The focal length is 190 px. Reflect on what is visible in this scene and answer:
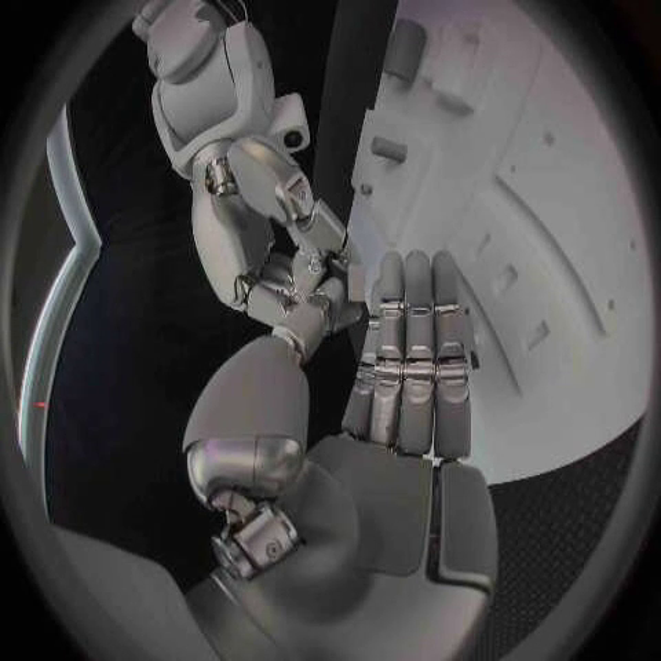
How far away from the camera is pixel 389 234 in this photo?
0.681ft

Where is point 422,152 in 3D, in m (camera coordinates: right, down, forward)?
(0.082, -0.132, 0.135)

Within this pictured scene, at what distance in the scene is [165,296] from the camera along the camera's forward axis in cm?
72.1

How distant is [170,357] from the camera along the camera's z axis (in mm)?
599

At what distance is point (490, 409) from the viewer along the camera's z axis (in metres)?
0.113

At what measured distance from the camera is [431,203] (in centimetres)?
14.6

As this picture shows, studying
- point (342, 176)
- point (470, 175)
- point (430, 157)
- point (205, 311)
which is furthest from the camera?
point (205, 311)

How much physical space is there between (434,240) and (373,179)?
0.369 ft

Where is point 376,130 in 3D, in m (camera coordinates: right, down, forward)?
(0.054, -0.200, 0.183)

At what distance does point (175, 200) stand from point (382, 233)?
1513mm

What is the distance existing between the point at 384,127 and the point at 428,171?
8.3 centimetres

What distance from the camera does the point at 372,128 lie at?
190mm

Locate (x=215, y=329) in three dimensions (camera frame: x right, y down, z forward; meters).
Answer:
(-0.490, -0.001, 0.700)

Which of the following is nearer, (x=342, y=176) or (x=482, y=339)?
(x=482, y=339)

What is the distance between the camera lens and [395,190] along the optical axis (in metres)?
0.179

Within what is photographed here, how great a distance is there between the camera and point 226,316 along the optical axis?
73.8cm

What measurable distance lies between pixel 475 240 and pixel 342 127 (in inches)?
14.41

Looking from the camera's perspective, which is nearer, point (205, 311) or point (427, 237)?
point (427, 237)

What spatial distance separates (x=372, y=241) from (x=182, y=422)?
0.739m

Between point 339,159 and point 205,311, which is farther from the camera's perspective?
point 205,311

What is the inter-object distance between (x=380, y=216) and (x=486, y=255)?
140 mm

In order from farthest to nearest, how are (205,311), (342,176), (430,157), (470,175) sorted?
(205,311)
(342,176)
(430,157)
(470,175)

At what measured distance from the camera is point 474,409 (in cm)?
12.9
